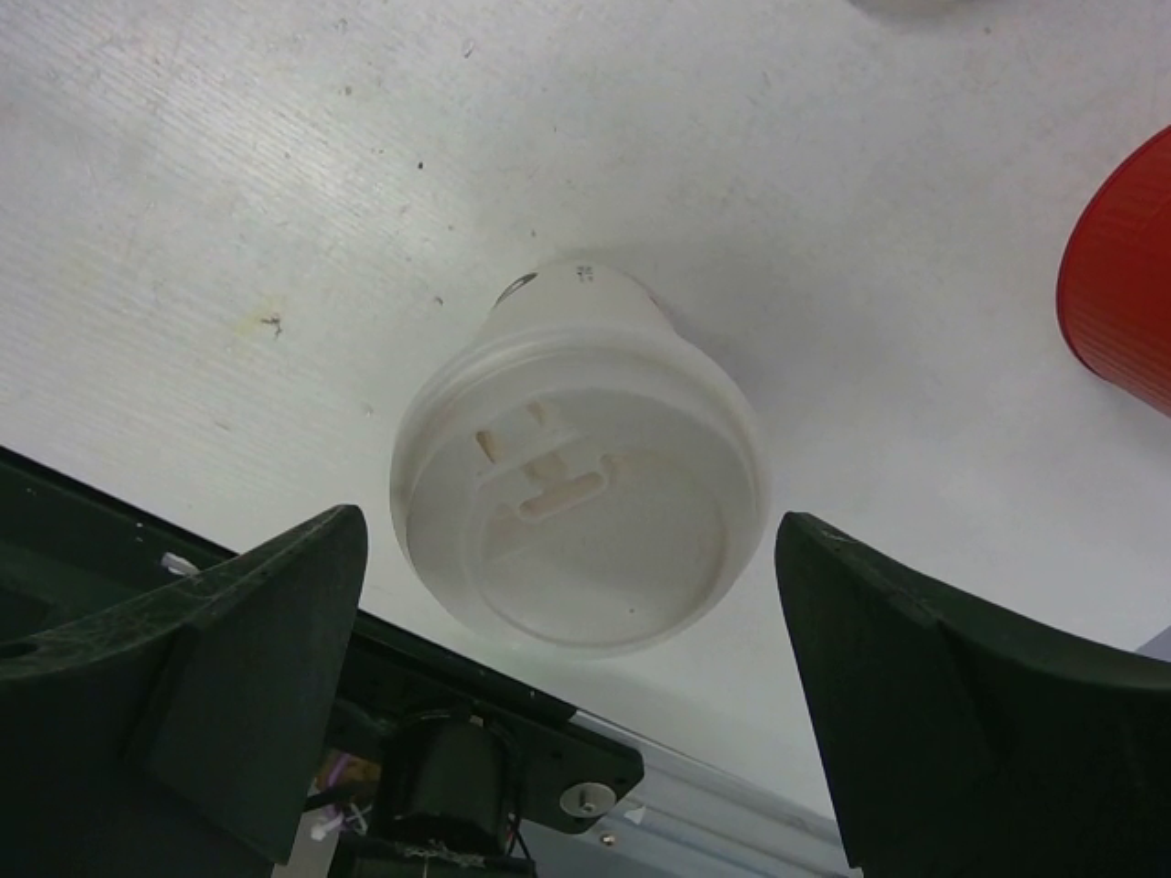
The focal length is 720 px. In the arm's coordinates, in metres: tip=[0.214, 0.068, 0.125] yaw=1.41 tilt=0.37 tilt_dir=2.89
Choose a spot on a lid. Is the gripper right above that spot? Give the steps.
Lid: pixel (579, 483)
Where the gripper would land: (566, 506)
Offset right in the picture ≈ 0.002 m
Offset up in the picture ≈ 0.006 m
Picture right, in the arm's axes = (cos(yaw), sin(yaw)) = (cos(1.41), sin(1.41)) = (0.160, 0.987)
Picture up, in the arm's axes = (-sin(yaw), cos(yaw)) = (-0.987, 0.160)
Move = offset right × picture right + offset up × picture up = 0.002 × (0.160, 0.987) + 0.006 × (-0.987, 0.160) = (-0.006, 0.003) m
New position = tip + move = (0.214, 0.068) + (-0.006, 0.003) = (0.208, 0.071) m
Distance to move = √((-0.006)² + 0.003²) = 0.007 m
Lined up (within 0.02 m)? 0.007 < 0.02, so yes
